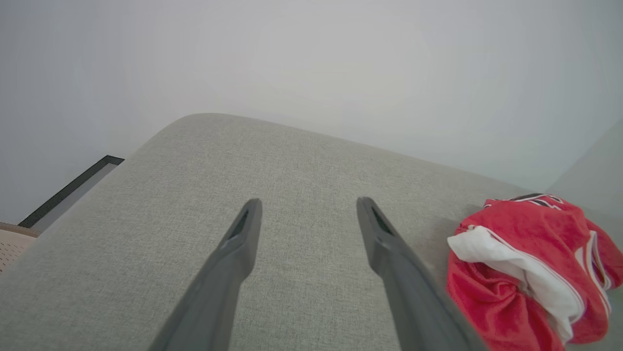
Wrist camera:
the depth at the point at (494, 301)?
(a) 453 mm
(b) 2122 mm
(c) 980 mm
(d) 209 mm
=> d
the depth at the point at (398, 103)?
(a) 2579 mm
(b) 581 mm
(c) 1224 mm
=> b
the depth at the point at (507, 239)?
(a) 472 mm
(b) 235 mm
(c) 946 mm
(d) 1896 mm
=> b
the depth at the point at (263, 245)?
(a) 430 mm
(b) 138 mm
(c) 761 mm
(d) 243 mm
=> d
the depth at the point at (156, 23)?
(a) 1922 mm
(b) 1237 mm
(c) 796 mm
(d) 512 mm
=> d
